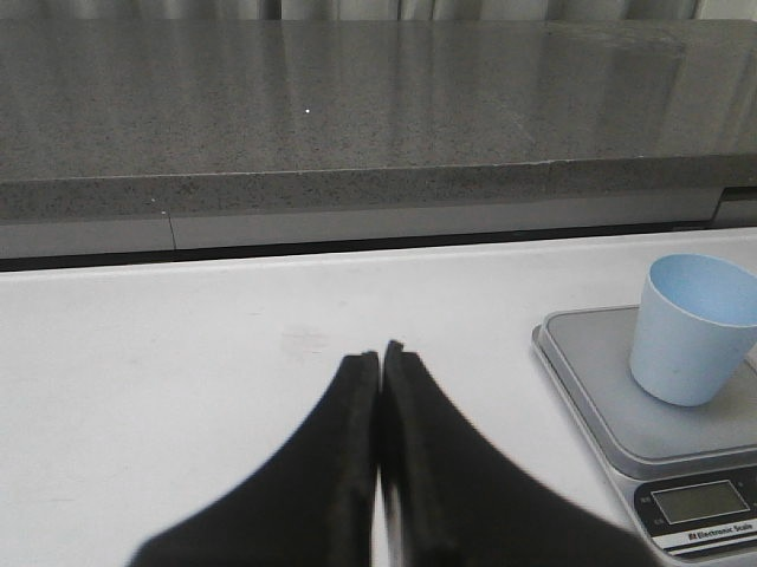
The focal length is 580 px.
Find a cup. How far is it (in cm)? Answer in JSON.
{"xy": [694, 333], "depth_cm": 34.5}
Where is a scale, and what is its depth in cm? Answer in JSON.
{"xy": [679, 466], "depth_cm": 36.3}
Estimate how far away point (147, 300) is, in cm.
53.2
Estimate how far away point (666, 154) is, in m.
0.59
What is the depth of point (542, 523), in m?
0.06
